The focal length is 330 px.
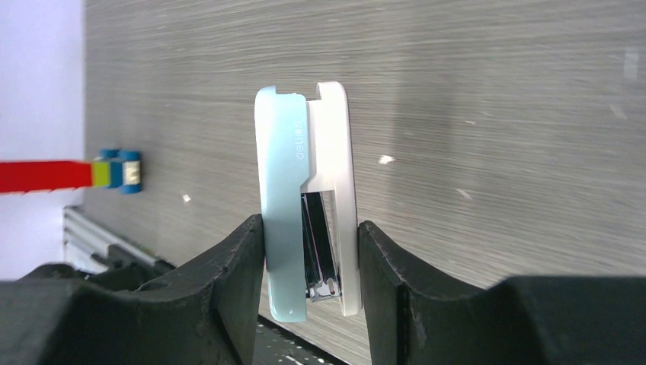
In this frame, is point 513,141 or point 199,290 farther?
point 513,141

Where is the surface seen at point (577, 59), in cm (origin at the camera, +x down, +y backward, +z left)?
(-7.5, -19.3, -15.3)

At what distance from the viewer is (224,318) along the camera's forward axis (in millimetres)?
80

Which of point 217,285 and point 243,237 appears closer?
point 217,285

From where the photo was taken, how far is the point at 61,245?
26.65 inches

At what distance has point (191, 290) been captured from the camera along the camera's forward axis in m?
0.067

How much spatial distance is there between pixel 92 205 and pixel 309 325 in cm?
49.7

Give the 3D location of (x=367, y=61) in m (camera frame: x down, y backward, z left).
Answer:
(-0.102, -0.269, -0.040)

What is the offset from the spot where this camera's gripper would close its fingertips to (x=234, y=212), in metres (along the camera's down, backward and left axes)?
(0.011, -0.225, 0.093)

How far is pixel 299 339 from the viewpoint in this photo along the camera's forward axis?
0.336 metres

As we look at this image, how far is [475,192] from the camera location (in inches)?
9.04

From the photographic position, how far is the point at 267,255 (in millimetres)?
134

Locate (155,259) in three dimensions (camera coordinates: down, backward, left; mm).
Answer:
(107, -481, 241)

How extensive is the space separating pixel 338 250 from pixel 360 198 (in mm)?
149

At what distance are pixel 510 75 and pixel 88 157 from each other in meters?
0.657

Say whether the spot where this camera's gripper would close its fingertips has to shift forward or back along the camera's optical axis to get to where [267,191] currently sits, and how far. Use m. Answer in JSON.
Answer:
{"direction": "back", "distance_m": 0.020}

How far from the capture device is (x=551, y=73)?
0.657 feet

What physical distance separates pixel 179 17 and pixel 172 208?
0.804 ft

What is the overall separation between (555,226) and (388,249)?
16.3cm

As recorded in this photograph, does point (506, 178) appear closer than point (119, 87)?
Yes

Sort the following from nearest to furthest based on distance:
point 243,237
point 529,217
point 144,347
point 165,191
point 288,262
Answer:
point 144,347 < point 243,237 < point 288,262 < point 529,217 < point 165,191

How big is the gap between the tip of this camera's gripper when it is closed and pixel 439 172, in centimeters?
13.4

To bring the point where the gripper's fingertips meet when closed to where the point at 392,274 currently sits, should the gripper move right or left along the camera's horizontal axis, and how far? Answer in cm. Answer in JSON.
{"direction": "right", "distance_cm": 2.2}

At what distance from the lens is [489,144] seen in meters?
0.223

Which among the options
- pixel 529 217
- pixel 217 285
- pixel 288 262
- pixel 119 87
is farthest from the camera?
pixel 119 87

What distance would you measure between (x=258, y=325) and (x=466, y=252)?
239mm

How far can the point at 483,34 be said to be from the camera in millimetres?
220
